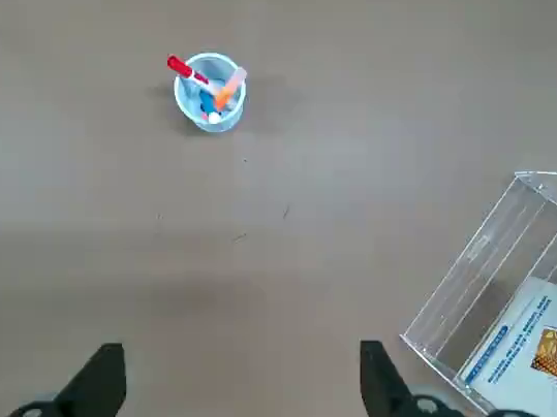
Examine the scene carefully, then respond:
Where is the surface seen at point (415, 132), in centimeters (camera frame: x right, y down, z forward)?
(21.1, -11.7, 62.0)

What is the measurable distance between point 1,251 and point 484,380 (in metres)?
0.707

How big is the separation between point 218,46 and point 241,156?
170 mm

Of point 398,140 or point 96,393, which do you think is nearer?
point 96,393

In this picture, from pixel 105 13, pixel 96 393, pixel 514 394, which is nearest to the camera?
pixel 96 393

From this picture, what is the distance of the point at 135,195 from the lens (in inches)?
23.70

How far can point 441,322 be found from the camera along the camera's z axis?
2.074 ft

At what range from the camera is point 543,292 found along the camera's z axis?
0.520m

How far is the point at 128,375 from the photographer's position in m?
0.611

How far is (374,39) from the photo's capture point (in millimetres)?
611

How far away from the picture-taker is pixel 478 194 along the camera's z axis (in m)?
0.628

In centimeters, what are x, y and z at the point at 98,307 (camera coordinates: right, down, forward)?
(-27.6, 15.1, 60.5)

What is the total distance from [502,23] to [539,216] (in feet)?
1.004

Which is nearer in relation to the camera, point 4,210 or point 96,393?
point 96,393

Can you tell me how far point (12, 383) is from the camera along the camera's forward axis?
60.3cm

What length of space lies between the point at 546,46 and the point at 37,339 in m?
0.906

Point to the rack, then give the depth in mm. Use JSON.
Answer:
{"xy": [499, 295], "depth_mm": 634}

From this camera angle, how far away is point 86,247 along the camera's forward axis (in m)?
0.601
